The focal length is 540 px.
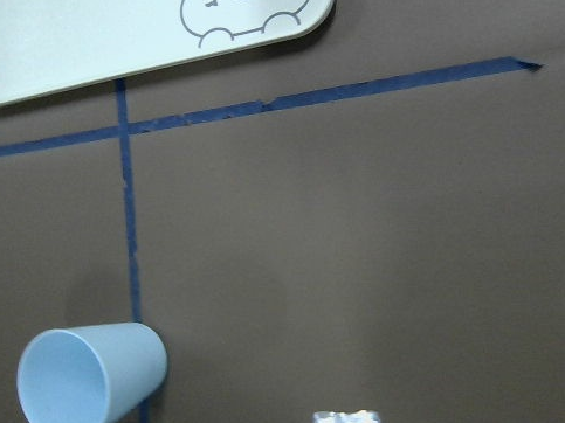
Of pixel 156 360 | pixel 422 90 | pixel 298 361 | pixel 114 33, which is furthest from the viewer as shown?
pixel 114 33

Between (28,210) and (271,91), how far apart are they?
249mm

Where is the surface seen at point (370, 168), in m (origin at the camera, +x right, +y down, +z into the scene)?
(0.061, -0.030, 0.371)

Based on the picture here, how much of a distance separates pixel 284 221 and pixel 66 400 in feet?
0.66

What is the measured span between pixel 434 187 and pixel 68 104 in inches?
12.48

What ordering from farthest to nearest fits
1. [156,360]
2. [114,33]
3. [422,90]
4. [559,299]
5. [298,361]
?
[114,33]
[156,360]
[298,361]
[422,90]
[559,299]

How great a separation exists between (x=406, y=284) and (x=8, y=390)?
1.215 ft

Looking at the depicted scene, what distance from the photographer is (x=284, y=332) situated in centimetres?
39.4

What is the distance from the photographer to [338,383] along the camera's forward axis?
379mm

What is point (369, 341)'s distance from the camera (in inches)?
14.60

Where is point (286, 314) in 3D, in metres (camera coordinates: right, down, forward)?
(0.003, 0.075, 0.394)

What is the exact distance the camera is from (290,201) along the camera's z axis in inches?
15.47

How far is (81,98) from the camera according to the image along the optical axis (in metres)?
0.47

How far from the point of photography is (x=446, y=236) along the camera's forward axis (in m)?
0.35

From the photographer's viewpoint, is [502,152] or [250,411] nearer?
[502,152]

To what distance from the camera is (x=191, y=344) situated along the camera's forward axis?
1.390ft

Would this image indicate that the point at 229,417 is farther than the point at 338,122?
Yes

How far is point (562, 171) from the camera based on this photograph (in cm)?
32.5

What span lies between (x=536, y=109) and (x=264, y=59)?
193 mm

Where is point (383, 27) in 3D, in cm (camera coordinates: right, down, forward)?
(6.9, -12.7, 36.8)

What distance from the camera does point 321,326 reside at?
0.38 m

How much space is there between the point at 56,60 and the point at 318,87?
24.2 cm

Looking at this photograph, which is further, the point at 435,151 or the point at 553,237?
the point at 435,151
